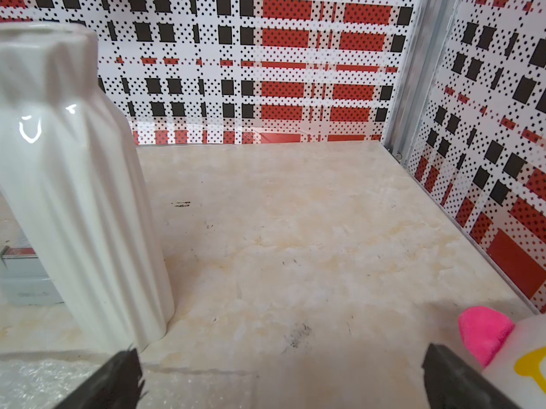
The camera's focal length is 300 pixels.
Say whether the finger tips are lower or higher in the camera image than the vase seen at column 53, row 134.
lower

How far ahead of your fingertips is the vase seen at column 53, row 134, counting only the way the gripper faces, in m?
0.058

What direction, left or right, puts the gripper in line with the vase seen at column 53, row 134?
left

